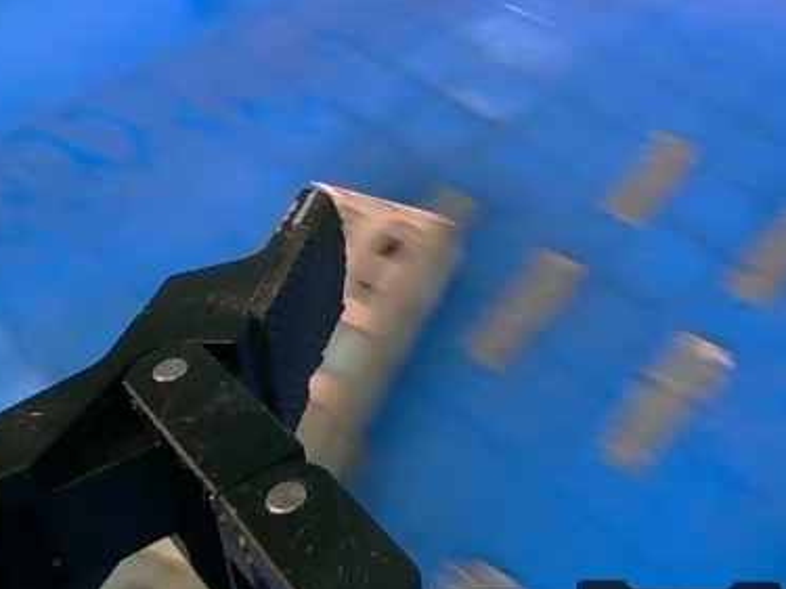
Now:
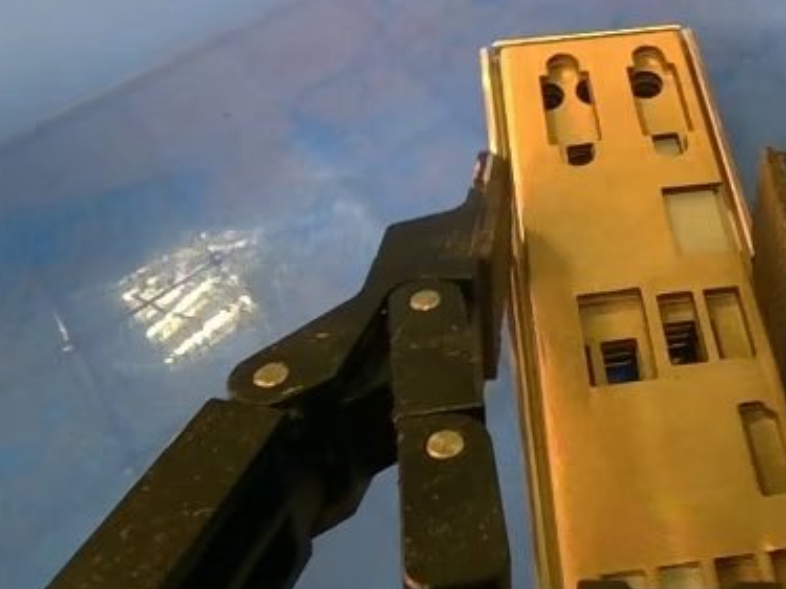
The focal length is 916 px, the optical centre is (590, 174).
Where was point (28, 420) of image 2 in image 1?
out of view
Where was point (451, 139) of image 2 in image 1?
out of view
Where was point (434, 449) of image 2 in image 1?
on the gripper
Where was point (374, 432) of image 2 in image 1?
on the gripper
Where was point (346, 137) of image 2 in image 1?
out of view
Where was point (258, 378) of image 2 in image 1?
on the gripper
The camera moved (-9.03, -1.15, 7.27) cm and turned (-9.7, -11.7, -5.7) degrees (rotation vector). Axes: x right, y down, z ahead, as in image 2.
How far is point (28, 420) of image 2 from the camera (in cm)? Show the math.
In image 1: out of view, so can't triangulate
Depth by eye ≈ 17.8 cm
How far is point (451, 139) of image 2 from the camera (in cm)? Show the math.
In image 1: out of view, so can't triangulate
Depth by eye ≈ 21.6 cm
